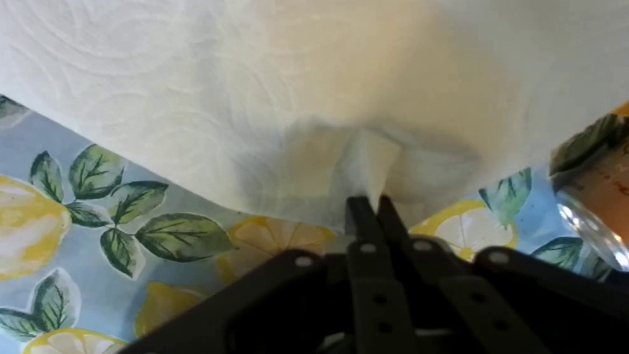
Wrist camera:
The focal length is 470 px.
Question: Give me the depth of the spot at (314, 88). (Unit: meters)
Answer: 0.164 m

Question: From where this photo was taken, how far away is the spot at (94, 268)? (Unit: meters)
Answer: 0.268 m

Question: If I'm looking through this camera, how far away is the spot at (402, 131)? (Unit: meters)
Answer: 0.171 m

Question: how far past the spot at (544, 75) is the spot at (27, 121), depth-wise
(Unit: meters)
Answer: 0.063 m

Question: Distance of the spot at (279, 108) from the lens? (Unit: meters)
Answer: 0.167 m

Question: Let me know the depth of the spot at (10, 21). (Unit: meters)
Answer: 0.156 m

